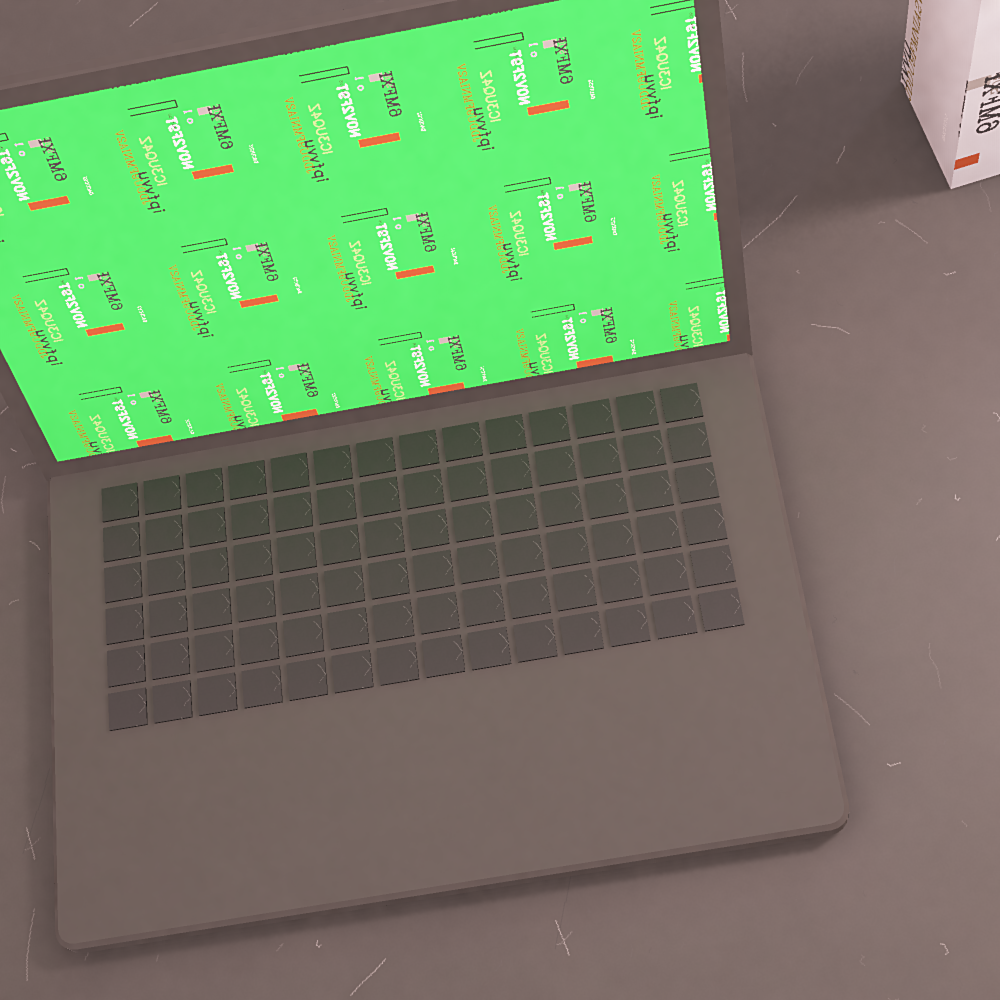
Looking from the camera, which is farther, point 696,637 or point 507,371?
point 507,371

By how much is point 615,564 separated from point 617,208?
0.473 feet

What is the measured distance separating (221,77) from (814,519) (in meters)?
0.297

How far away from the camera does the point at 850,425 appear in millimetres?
747

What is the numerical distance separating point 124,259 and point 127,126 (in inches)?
2.45

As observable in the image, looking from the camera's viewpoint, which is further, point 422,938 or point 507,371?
point 507,371

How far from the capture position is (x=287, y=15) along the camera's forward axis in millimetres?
881

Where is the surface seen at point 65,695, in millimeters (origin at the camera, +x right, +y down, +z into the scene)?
(-181, 81, 734)

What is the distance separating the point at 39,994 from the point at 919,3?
1.792ft

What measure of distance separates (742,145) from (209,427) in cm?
27.6

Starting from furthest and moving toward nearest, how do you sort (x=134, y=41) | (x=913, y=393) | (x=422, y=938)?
(x=134, y=41)
(x=913, y=393)
(x=422, y=938)

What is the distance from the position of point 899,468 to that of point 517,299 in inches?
6.87

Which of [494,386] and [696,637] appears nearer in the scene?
[696,637]

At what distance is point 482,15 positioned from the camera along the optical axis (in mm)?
630

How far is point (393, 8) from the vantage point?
626mm

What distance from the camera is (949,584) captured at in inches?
28.04

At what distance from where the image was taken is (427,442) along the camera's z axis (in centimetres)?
75.7

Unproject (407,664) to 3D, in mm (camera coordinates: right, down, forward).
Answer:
(-38, 67, 717)

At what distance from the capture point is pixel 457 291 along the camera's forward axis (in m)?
0.718

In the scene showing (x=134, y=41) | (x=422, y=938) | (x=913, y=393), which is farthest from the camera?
(x=134, y=41)

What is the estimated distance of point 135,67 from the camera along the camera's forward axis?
0.635m

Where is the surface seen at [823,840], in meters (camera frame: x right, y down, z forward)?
(0.124, 0.131, 0.677)

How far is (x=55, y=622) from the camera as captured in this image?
0.748 meters
